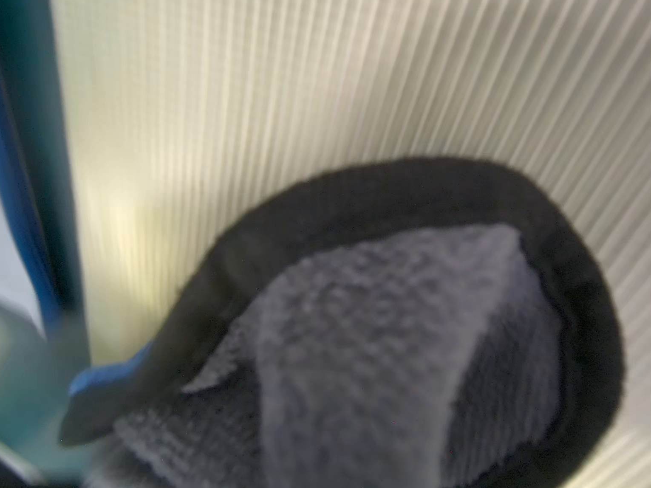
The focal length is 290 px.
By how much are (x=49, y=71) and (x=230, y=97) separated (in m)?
0.06

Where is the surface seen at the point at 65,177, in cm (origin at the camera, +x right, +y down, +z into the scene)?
(-9.0, -2.2, 9.3)

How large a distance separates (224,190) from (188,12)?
0.128 ft

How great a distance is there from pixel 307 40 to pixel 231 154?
0.03 metres

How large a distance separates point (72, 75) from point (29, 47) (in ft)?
0.06

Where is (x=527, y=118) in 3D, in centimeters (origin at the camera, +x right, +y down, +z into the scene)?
(4.2, -2.5, 6.3)

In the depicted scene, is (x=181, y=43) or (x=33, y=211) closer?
(x=181, y=43)

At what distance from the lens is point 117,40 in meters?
0.07

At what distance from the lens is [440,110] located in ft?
0.21

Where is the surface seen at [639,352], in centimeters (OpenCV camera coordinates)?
(7.7, 2.5, 7.5)

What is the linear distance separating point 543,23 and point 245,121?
6.4cm

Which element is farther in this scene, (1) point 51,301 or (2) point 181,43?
(1) point 51,301

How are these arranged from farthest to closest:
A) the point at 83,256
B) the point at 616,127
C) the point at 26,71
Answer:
the point at 83,256 > the point at 26,71 > the point at 616,127

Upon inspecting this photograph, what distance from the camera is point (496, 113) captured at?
0.209 feet

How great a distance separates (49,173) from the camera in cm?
9.6

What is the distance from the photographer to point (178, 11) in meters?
0.06

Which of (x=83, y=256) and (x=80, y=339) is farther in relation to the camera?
(x=80, y=339)

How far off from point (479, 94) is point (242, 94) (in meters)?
0.05

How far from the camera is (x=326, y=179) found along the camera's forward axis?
0.226ft

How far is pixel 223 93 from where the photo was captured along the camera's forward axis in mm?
69

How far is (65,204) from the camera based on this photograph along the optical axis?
3.87 inches

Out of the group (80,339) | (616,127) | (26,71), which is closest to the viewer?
(616,127)

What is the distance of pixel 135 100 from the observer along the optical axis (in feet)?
0.25
